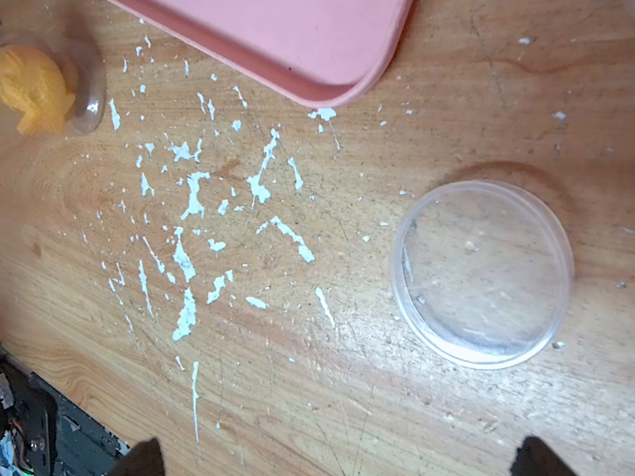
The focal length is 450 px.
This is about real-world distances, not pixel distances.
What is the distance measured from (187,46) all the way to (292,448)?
217 millimetres

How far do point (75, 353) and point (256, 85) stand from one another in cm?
28.6

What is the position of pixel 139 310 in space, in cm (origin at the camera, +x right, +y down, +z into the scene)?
(-12.4, 4.6, 32.2)

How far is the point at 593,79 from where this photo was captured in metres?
0.137

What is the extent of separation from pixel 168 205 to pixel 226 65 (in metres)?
0.094

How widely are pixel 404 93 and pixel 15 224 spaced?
41.5cm

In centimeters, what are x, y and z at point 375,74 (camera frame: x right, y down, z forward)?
(2.3, -6.1, 17.3)

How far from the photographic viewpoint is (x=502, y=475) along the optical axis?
0.175 metres

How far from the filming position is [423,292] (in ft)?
0.607

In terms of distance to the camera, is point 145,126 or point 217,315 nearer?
point 217,315

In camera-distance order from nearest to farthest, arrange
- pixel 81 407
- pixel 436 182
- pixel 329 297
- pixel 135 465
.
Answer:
pixel 135 465
pixel 436 182
pixel 329 297
pixel 81 407

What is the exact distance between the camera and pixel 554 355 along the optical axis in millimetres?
157

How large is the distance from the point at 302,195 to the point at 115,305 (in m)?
0.199

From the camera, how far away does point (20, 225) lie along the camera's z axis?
430 millimetres

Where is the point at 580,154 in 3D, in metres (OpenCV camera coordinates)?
(0.088, -0.026, 0.142)

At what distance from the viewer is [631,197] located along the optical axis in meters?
0.135

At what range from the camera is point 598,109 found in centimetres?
13.7

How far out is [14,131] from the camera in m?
0.306

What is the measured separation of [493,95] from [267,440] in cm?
20.4

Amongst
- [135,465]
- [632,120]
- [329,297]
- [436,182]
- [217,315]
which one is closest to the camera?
[135,465]

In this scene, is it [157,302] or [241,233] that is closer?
[241,233]

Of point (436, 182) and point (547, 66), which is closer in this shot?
point (547, 66)

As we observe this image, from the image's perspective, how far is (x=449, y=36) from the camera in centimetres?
16.3
